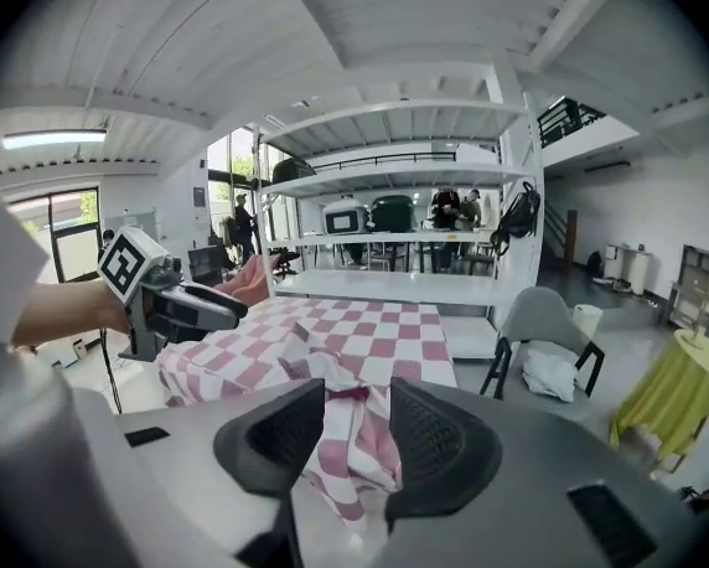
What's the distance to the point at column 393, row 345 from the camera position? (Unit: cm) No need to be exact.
49 cm.
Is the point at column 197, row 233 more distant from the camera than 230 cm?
Yes.
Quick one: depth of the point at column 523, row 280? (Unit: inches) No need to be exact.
48 in.
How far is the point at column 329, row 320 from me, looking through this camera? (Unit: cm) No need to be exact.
66 cm.
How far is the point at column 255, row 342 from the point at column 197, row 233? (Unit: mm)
4604 mm.
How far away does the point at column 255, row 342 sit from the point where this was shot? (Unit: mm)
537 mm.
